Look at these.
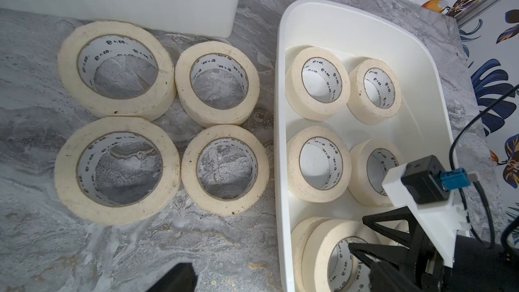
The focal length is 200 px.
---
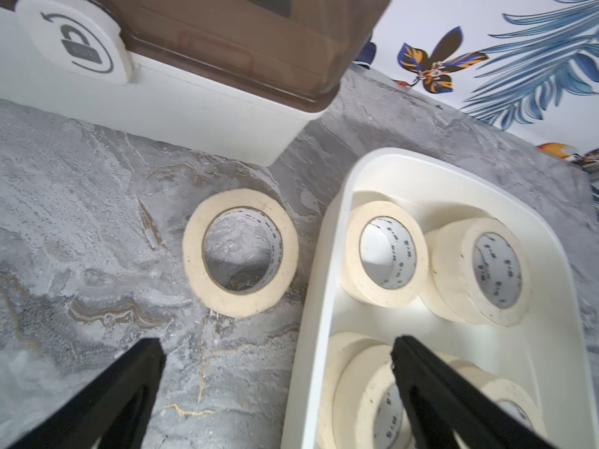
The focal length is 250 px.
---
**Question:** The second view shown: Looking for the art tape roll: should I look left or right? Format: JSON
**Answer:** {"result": "right"}

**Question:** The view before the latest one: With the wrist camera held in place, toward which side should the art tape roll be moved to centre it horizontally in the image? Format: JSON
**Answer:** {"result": "right"}

